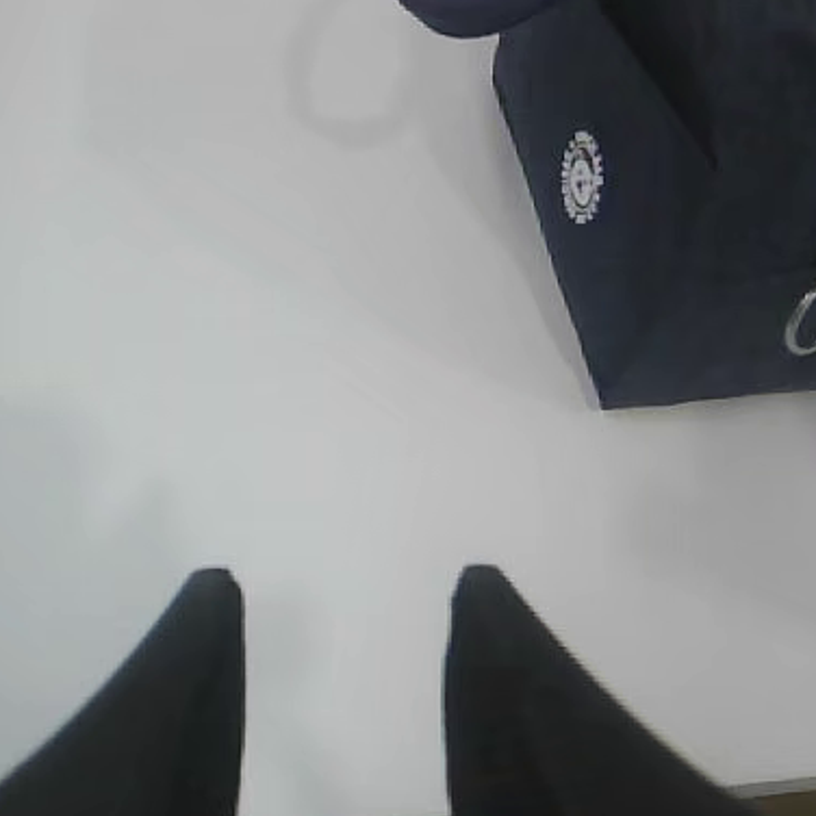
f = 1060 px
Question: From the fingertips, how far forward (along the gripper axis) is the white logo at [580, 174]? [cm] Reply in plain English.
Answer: The forward distance from the fingertips along the approach axis to the white logo at [580, 174] is 30.0 cm.

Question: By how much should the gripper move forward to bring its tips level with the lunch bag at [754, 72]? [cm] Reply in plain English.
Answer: Depth-wise, along the approach, the lunch bag at [754, 72] lies in front of the fingers by 20.8 cm.

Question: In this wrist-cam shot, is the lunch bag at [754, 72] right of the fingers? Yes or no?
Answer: yes

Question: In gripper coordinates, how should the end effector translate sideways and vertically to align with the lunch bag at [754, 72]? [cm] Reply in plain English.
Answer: To line the gripper up with the lunch bag at [754, 72] in its own frame, it should move 11.5 cm right and 4.4 cm up.

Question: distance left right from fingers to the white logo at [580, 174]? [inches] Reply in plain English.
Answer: The sideways correction needed to align the end effector with the white logo at [580, 174] is 3.6 in right.

